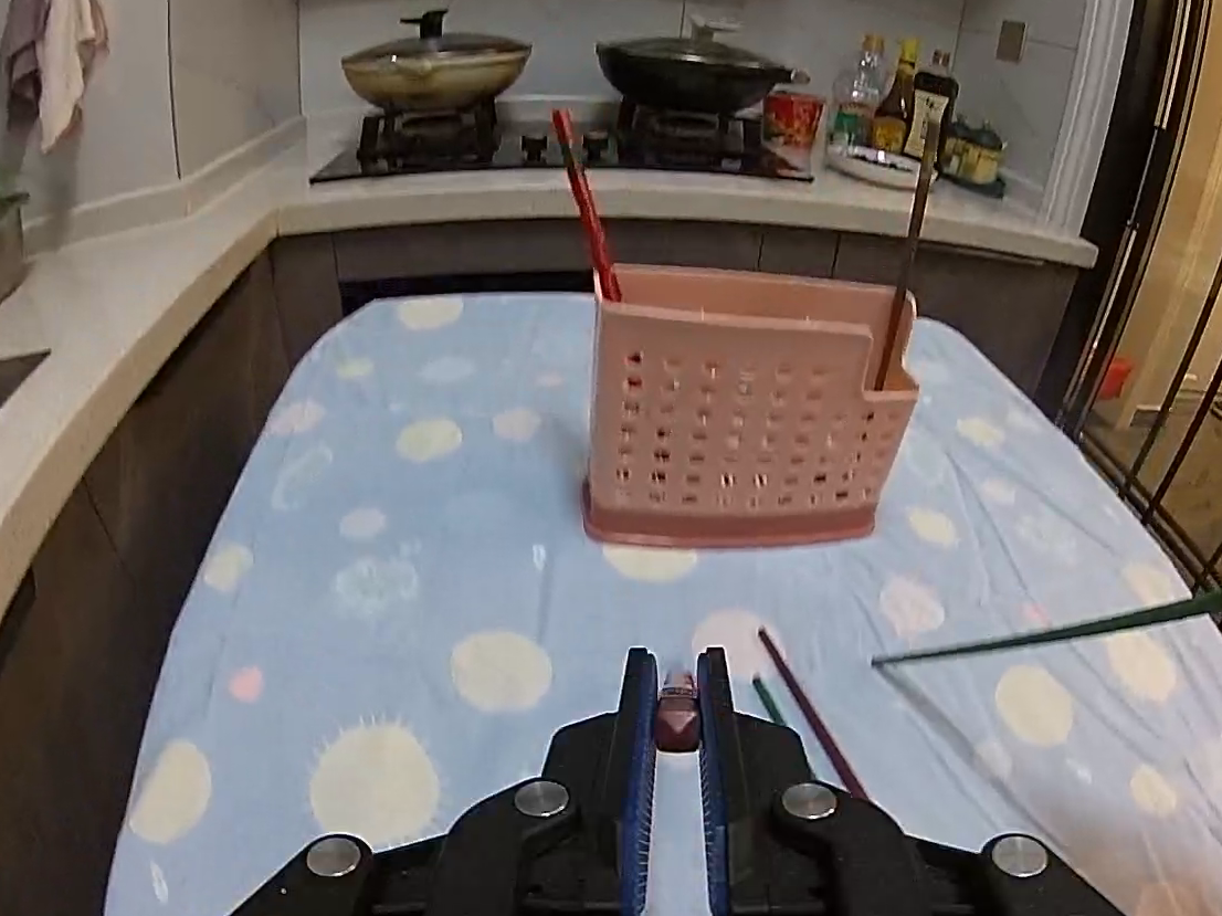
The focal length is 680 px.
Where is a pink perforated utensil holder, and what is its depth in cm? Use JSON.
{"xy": [738, 423], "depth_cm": 35.4}
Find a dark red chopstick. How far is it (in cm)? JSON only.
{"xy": [585, 193], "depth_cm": 32.7}
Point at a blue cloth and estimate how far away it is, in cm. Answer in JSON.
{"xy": [400, 608], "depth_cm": 33.6}
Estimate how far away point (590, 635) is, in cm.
34.0
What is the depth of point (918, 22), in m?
1.219
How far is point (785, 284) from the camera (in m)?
0.373
